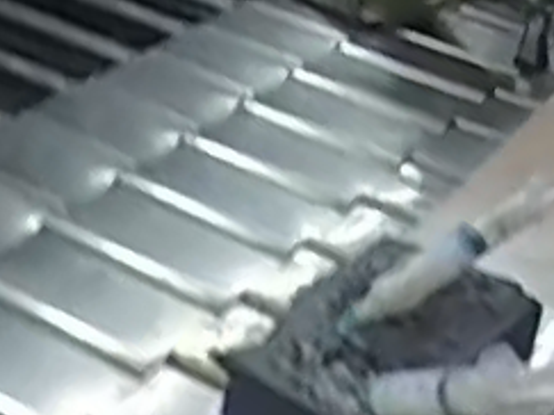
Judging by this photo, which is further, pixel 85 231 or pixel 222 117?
pixel 222 117

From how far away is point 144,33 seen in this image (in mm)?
975

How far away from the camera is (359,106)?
930 mm

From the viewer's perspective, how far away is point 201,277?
72.2 centimetres

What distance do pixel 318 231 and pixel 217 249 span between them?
0.06m

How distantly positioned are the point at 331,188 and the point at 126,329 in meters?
0.19

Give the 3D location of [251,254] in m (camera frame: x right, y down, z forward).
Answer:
(-0.014, 0.026, 0.743)

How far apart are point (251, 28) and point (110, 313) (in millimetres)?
389

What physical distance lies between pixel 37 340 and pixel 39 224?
0.324 feet

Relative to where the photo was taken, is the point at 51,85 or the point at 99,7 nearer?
the point at 51,85

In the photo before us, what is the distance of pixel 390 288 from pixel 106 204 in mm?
272

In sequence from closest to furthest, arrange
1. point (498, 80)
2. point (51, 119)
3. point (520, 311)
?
point (520, 311) → point (51, 119) → point (498, 80)

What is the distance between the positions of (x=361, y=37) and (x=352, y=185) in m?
0.24

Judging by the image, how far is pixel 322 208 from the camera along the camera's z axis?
781 millimetres

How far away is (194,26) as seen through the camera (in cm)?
100.7

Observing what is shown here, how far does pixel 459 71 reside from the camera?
0.97 meters

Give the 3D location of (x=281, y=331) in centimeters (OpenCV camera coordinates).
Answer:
(0.2, 5.0, 53.3)

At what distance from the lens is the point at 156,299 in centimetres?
70.4

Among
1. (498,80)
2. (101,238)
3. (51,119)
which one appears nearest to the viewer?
(101,238)

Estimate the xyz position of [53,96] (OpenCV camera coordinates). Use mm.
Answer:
(-149, -74, 882)

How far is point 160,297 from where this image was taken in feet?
2.31

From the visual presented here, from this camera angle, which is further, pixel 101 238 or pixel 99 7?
pixel 99 7

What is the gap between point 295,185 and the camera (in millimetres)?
810
